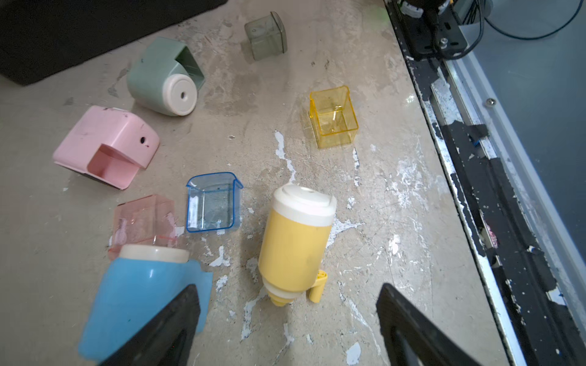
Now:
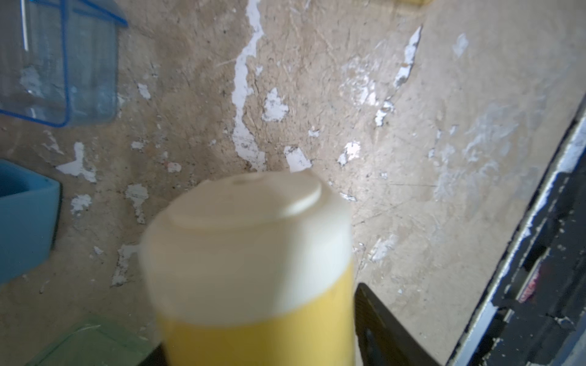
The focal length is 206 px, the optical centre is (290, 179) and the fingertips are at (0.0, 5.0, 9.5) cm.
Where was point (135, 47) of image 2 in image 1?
[245, 194]
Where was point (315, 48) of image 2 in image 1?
[318, 168]
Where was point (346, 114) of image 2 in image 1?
[341, 187]
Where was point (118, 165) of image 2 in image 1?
[241, 251]
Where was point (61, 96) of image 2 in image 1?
[214, 225]
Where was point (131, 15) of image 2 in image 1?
[243, 183]
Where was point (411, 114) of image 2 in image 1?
[369, 177]
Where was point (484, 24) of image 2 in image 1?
[377, 138]
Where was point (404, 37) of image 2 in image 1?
[350, 153]
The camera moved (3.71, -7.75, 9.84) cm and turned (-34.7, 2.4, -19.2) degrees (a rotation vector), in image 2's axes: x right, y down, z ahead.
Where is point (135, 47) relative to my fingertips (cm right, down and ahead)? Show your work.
Match in image 1: (245, 194)
Lens distortion: small
With the camera's turn undone = (245, 194) rotated by (34.7, -2.4, 19.2) degrees = (248, 37)
Shift in x = 248 − 135 = 113 px
Pixels from centre = 248 − 290 = -42 px
Depth = (focal length × move right − pixels from centre × move ahead) ÷ shift = (206 × 3.71 − (-42) × 9.84) ÷ 113 = (764.26 − (-413.28)) ÷ 113 = 1177.54 ÷ 113 = 10.4 cm
Right of the camera ≈ -7.9 cm
Down from the camera ≈ -6.3 cm
Offset = (right, down, depth) − fingertips = (-7.9, -6.3, 10.4) − (0.0, 5.0, 9.5) = (-7.9, -11.3, 0.9) cm
Between the fingers? no
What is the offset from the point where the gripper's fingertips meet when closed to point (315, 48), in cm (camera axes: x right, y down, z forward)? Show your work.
Match in image 1: (318, 168)
Lens distortion: small, but non-square pixels can throw off triangulation
Depth ≈ 10.3 cm
Right of the camera ≈ 1.3 cm
Down from the camera ≈ -6.2 cm
Offset = (right, down, depth) − fingertips = (1.3, -6.2, 10.3) − (0.0, 5.0, 9.5) = (1.3, -11.2, 0.8) cm
Between the fingers? no
